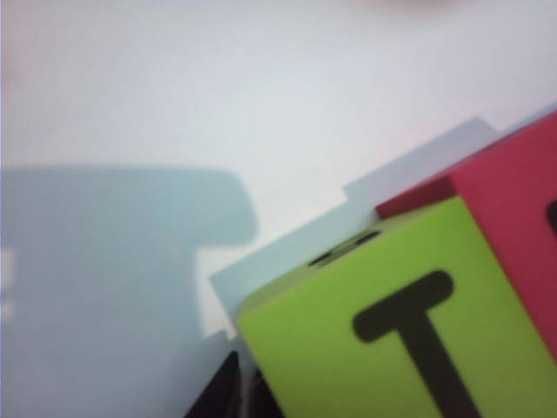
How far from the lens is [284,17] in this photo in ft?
0.439

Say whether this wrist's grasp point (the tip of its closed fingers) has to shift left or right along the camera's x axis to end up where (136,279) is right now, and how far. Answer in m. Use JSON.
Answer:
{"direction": "left", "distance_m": 0.037}

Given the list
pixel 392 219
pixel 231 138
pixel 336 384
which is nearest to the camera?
pixel 336 384

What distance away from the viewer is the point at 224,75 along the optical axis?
13.1cm

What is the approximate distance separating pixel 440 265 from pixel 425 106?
7.7 centimetres

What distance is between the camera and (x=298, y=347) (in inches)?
2.82

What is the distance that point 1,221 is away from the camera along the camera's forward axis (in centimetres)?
12.2

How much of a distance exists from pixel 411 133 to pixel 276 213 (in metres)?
0.052

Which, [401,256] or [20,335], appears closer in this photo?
[401,256]

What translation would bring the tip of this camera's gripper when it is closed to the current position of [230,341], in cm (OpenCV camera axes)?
(-0.8, 0.3, 2.7)

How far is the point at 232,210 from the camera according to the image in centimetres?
12.6

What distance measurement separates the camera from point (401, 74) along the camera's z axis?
5.27 inches

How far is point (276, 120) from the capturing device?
13.0 centimetres

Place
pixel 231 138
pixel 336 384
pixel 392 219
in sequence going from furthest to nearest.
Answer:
pixel 231 138 → pixel 392 219 → pixel 336 384

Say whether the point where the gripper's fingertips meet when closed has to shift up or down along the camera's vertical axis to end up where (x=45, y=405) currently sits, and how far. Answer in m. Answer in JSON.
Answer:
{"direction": "down", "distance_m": 0.020}

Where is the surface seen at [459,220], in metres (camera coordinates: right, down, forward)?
(0.033, 0.002, 0.075)

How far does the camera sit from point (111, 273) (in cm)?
12.2

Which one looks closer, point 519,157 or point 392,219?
point 519,157

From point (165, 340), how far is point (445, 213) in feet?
0.295

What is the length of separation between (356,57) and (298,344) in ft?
0.328

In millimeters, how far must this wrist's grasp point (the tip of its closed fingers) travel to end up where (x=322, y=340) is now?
32

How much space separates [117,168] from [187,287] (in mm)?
44

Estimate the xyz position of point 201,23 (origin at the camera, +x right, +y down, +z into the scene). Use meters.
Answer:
(-0.028, -0.062, 0.132)

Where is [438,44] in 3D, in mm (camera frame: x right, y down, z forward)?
(52, -56, 136)

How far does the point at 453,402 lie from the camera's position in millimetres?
71

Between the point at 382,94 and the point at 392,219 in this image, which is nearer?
the point at 392,219

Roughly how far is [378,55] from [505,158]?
0.071 m
